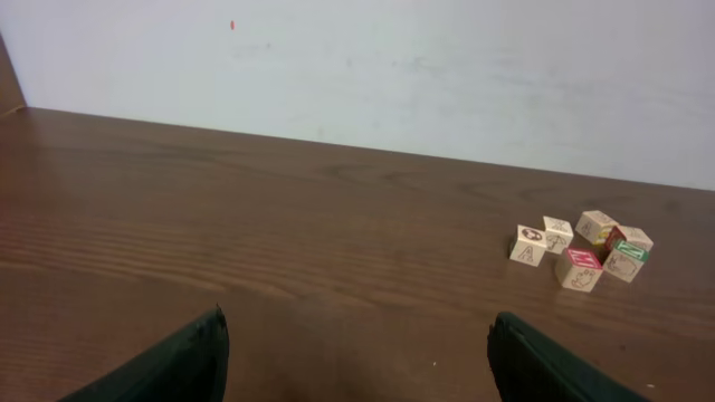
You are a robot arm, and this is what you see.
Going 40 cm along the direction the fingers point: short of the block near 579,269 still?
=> no
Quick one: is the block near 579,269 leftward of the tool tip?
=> no
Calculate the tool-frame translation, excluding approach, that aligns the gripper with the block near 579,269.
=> 21.7 cm right, 14.5 cm down
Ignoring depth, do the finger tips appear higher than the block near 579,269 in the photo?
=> no
